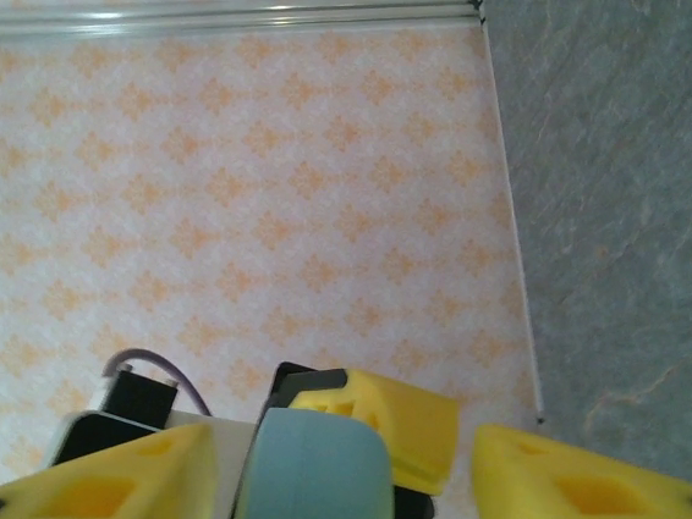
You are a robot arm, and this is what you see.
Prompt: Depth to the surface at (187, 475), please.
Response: 77 mm

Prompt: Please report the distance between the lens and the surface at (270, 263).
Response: 715 mm

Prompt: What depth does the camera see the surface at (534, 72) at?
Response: 584 mm

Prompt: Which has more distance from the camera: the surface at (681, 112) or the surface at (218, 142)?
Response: the surface at (218, 142)

